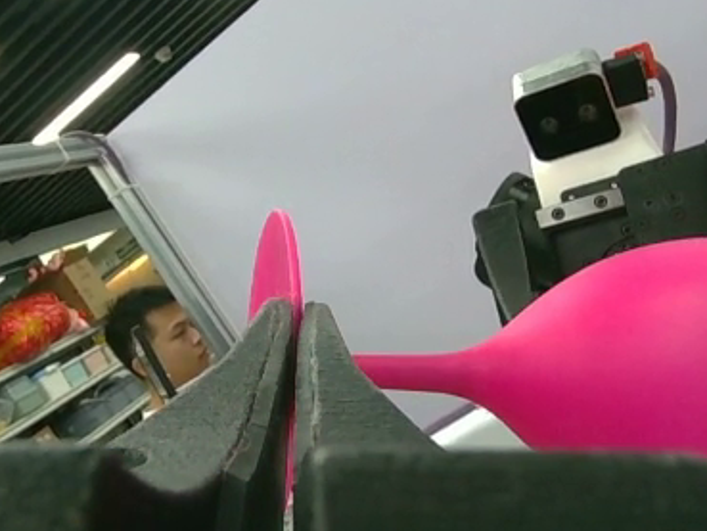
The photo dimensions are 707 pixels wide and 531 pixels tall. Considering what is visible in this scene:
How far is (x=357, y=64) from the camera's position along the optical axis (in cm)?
85.1

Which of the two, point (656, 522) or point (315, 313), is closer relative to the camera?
point (656, 522)

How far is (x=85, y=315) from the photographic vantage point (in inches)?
173.01

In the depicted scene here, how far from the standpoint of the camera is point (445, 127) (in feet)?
2.76

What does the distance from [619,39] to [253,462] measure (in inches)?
31.34

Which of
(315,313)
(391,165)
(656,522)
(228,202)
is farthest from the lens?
(228,202)

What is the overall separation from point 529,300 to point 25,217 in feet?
15.43

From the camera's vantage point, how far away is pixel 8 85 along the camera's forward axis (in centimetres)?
314.2

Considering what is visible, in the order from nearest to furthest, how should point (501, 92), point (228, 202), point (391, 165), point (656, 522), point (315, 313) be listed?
point (656, 522) < point (315, 313) < point (501, 92) < point (391, 165) < point (228, 202)

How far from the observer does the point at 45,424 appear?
4.18m

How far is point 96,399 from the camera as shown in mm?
4389

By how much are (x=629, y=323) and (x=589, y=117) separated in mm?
185

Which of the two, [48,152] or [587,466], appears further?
[48,152]

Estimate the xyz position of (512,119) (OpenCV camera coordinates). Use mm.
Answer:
(175, -161, 820)

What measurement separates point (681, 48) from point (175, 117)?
0.59 metres

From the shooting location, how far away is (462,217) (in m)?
0.86

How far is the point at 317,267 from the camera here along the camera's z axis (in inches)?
36.35

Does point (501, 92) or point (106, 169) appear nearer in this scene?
point (501, 92)

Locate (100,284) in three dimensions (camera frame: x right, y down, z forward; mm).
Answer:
(-1523, 113, 4451)

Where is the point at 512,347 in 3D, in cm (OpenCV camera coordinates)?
(4.0, 2.0, 18.9)

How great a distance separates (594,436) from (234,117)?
78.8 centimetres

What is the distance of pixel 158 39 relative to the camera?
359.0 cm

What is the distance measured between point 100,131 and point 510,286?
407.4cm
